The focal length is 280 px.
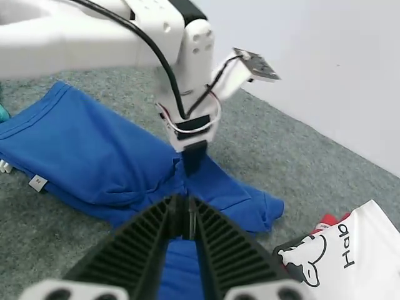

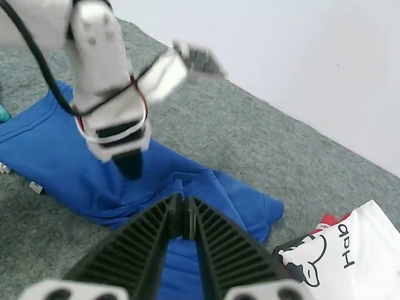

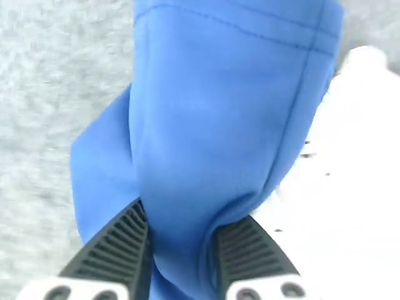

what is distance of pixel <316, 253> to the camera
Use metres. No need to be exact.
0.24
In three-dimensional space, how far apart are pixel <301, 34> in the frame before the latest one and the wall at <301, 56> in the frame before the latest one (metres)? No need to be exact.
0.04
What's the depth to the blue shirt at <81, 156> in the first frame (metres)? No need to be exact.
0.34
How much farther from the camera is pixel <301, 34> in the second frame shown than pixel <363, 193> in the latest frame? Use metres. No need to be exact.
0.26
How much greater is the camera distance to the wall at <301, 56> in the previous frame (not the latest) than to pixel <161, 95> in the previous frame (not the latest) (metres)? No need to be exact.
0.31
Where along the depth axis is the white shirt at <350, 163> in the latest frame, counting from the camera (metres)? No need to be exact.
0.24
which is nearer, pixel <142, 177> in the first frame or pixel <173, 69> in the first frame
pixel <173, 69> in the first frame
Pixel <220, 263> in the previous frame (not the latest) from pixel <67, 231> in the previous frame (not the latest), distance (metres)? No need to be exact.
0.25
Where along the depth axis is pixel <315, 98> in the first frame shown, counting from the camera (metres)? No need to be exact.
0.56
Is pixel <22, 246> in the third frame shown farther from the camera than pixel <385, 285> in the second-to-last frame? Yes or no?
No
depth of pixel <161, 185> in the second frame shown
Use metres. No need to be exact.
0.36
